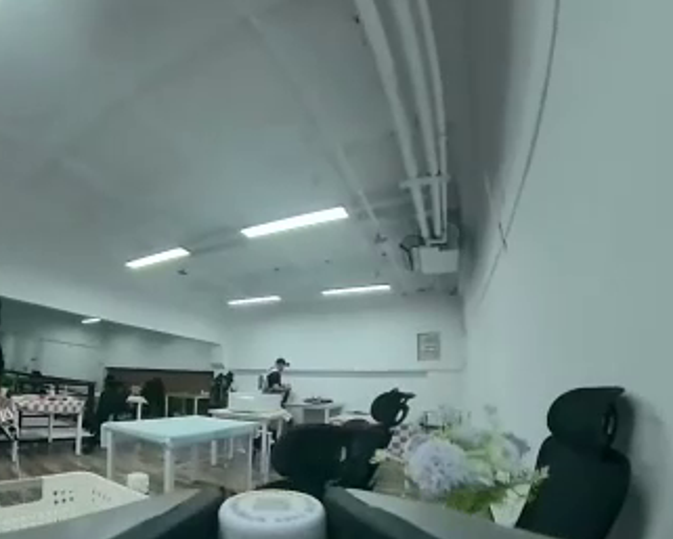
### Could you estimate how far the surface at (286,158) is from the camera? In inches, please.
Roughly 145 in.

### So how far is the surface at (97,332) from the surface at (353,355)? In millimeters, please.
Somewhere around 5069 mm.

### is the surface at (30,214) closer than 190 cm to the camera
no

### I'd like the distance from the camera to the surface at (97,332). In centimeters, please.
The depth is 476 cm.

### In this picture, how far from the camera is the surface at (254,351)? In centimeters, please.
Around 625 cm.

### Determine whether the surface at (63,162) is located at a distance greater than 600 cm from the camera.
no

